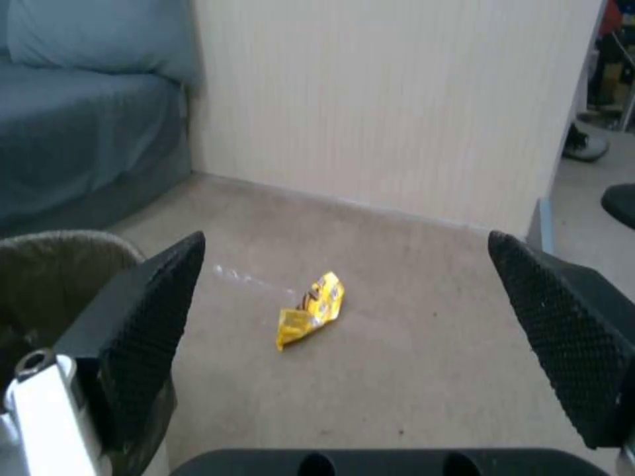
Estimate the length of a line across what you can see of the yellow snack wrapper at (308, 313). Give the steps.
True size: about 18.8 cm
Endpoints: (276, 340), (342, 286)
Apparent size = sqrt((342 - 276)^2 + (340 - 286)^2) = 85 px
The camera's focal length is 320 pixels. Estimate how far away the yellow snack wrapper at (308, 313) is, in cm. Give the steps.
Distance = focal length * true size / apparent size = 320 * 18.8 / 85 = 70.8 cm
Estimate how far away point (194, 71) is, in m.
1.09
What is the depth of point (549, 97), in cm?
84.3
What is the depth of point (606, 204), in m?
1.15
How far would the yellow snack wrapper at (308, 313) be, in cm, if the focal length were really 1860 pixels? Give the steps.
Distance = focal length * true size / apparent size = 1860 * 18.8 / 85 = 411.4 cm
